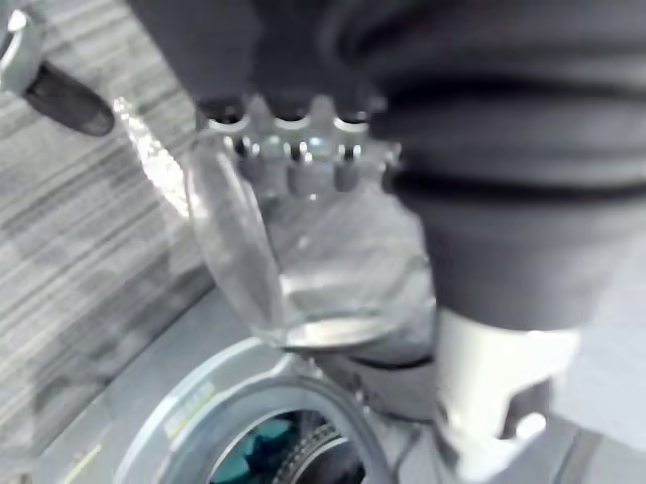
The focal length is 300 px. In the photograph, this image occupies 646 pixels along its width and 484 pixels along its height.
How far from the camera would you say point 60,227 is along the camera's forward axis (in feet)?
1.641

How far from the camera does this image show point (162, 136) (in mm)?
564

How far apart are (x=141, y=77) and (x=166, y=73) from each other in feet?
0.136

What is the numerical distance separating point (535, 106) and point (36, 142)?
0.645 metres

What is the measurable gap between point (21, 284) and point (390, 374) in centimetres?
59.1

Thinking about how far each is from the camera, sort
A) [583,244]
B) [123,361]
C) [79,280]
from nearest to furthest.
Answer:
[583,244] < [79,280] < [123,361]

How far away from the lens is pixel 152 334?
0.646 m

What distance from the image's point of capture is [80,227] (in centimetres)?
51.9

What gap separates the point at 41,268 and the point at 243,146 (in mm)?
574

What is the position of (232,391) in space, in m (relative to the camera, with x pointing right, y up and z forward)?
(-0.155, -0.221, 0.476)

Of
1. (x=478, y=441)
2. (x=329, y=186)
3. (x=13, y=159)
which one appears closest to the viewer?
(x=478, y=441)

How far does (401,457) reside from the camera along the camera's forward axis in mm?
322

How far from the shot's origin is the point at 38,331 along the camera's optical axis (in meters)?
0.515

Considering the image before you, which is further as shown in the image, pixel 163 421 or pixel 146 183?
pixel 146 183

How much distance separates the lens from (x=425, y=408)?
29.7cm

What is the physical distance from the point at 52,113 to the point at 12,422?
0.531 meters

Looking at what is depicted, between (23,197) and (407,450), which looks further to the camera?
(23,197)

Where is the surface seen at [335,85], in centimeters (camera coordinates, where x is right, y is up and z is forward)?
(0.1, 3.7, 6.7)

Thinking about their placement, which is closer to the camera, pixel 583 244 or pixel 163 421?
pixel 583 244

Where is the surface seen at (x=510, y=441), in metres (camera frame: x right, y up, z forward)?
(0.039, -0.042, 0.067)

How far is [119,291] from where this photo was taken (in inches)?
22.98

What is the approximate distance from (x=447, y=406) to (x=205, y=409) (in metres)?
0.499

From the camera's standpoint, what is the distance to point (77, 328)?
552 millimetres
